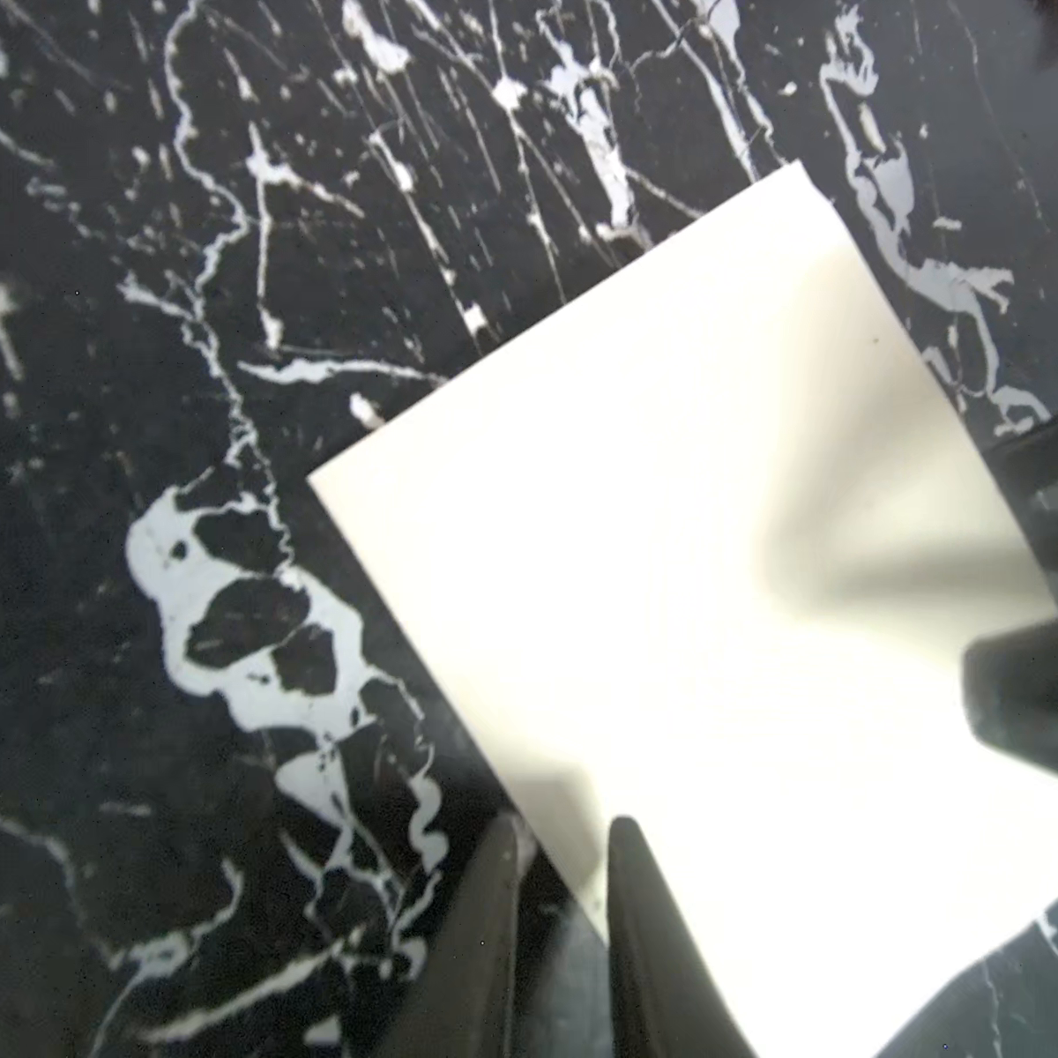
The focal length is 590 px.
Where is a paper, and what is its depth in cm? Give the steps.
Position in the image: (685, 538)
Edge pixels: (552, 316), (967, 963)
Apparent span = √((967 - 552)² + (963 - 316)²) = 769 px
Real span ≈ 15.3 cm
Depth = focal length × real span / apparent span = 590 × 15.3 / 769 = 11.7 cm
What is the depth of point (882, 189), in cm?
14.5
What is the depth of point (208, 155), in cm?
9.3
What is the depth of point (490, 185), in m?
0.109
